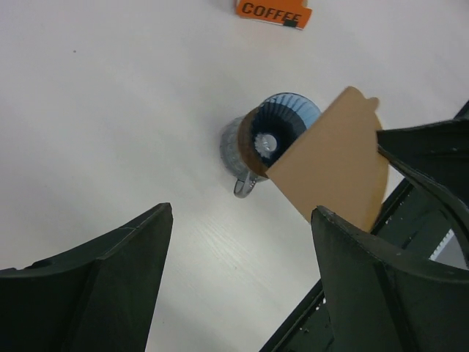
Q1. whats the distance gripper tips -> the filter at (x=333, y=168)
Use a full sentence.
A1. The straight-line distance between the gripper tips and the filter at (x=333, y=168) is 11.9 cm.

